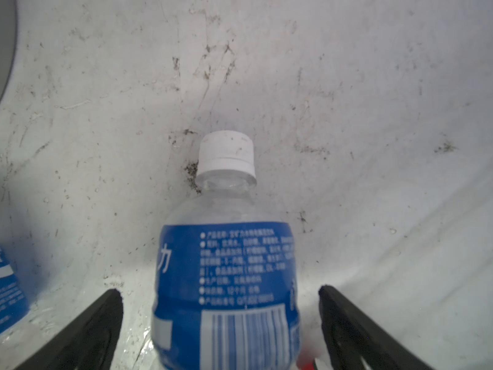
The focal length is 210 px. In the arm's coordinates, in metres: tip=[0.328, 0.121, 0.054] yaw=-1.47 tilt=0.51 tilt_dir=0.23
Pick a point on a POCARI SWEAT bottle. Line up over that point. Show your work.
POCARI SWEAT bottle: at (226, 316)
Going straight down, the gripper lands at: (215, 297)
Gap right in the image ≈ 0.006 m
Gap up in the image ≈ 0.009 m (measured in the arm's xy plane; from this camera angle, the point appears below the landing spot)
Image right, in the arm's axes = (cos(yaw), sin(yaw)) = (cos(-1.47), sin(-1.47)) = (0.101, -0.995)
Image up, in the arm's axes = (-sin(yaw), cos(yaw)) = (0.995, 0.101)
Move = gap right · image right + gap up · image up = 0.006 · (0.101, -0.995) + 0.009 · (0.995, 0.101) = (0.010, -0.005) m
Target = tip + move = (0.328, 0.121) + (0.010, -0.005) = (0.338, 0.116) m
Length of the move = √(0.010² + (-0.005)²) = 0.011 m
Lined up before moving (within 0.02 m)? 0.011 < 0.02, so yes
